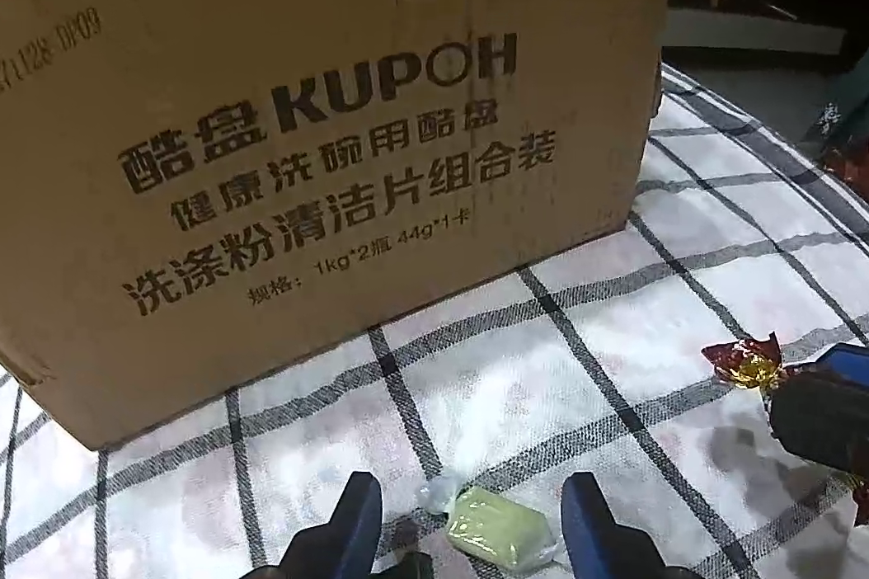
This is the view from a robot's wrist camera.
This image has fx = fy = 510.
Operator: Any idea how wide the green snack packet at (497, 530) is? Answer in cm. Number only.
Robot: 1.7
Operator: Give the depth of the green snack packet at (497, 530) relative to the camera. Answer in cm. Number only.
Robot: 12.4
